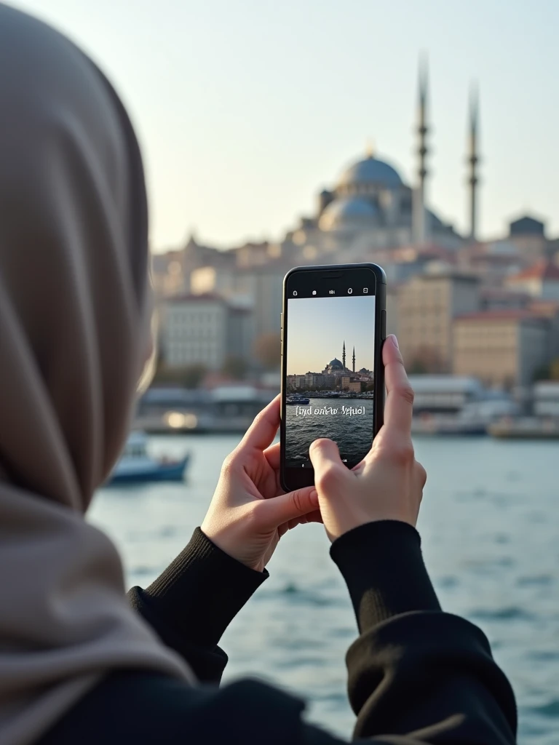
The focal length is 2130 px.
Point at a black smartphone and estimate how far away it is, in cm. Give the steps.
Position in the image: (332, 364)
Opposite edges: (309, 485), (345, 264)
Size in the image = √((345 − 309)² + (485 − 264)²) = 224 px
Physical size ≈ 14.2 cm
Depth = focal length × physical size / size in the image = 2130 × 14.2 / 224 = 135.0 cm
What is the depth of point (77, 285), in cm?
97.9
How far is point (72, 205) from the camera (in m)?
0.98
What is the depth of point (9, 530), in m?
0.95
